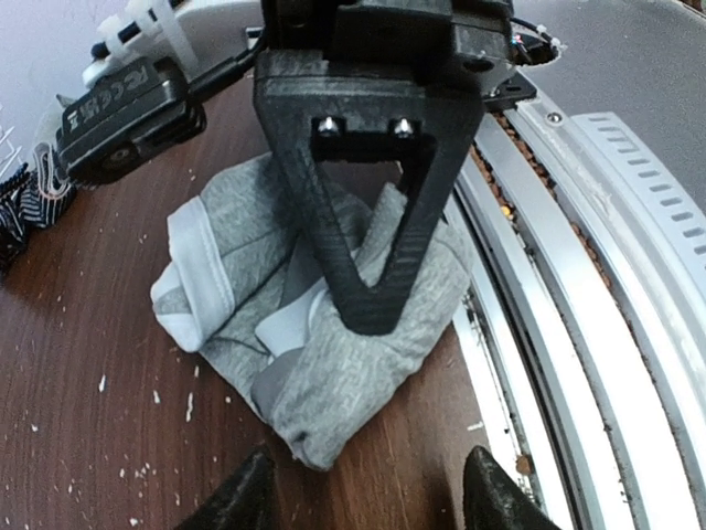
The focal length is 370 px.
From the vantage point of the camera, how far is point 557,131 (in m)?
0.197

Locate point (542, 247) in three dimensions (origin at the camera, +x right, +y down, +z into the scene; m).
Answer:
(0.083, -0.013, 0.158)

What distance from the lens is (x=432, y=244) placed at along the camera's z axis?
11.6 centimetres

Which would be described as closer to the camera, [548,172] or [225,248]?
[225,248]

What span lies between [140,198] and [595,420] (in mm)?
311

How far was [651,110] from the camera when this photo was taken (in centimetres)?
19.8

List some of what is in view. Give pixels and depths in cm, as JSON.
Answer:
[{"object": "metal rail", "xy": [573, 255], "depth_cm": 15.3}]

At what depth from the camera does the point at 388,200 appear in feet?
0.380

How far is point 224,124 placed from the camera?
0.278 metres

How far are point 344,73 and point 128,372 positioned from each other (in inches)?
6.80

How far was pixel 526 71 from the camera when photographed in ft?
0.789

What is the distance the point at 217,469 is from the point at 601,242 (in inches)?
7.84

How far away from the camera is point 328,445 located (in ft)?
0.346

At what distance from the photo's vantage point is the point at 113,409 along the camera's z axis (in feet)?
0.496

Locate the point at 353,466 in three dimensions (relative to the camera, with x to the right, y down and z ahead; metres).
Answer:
(-0.004, 0.069, 0.123)

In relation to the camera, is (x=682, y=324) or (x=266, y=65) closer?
(x=266, y=65)

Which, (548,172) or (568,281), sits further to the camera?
(548,172)

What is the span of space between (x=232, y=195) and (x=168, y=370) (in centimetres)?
9.2
